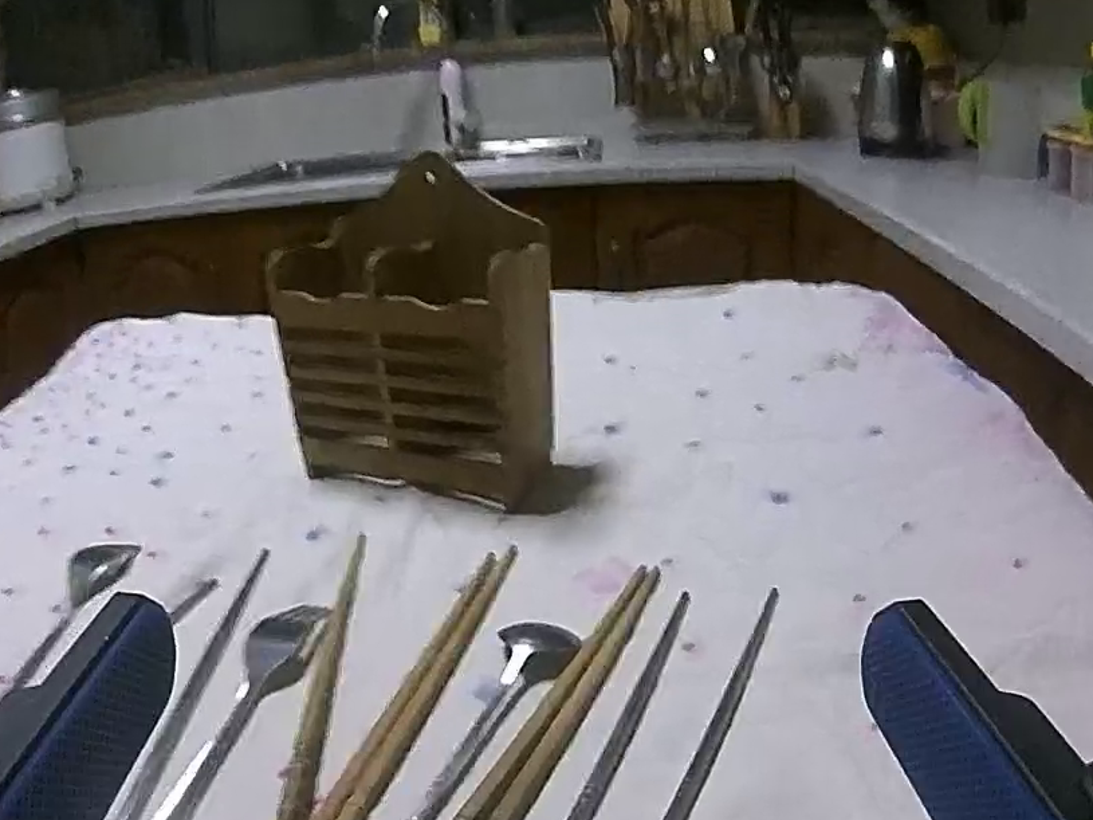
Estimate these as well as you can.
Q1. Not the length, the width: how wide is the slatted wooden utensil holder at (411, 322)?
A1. 14.9cm

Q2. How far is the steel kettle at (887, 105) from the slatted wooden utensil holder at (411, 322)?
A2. 122.0cm

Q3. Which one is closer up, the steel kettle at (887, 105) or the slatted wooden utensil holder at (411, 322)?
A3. the slatted wooden utensil holder

